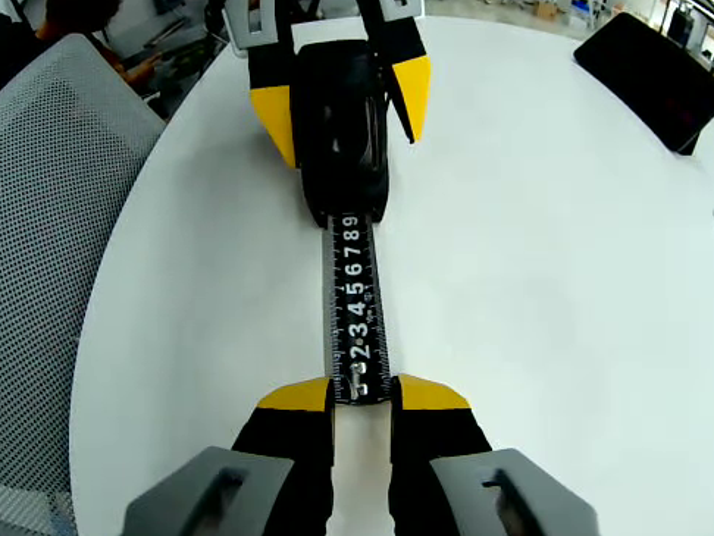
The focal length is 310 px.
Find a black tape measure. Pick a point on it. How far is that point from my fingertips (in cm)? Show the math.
Where the fingertips would meet: at (372, 365), depth ≈ 12.5 cm
Black tape measure: at (357, 332), depth ≈ 12.4 cm
Forward = object depth - fingertip depth = 12.4 - 12.5 = -0.1 cm
Right of the fingertips ≈ -0.6 cm
Down from the fingertips ≈ -1.6 cm
Distance = sqrt(forward^2 + right^2 + down^2) = sqrt((-0.1)^2 + (-0.6)^2 + (-1.6)^2) = 1.7 cm
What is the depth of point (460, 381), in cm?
12.1
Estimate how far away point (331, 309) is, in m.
0.131
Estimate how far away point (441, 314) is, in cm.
14.1
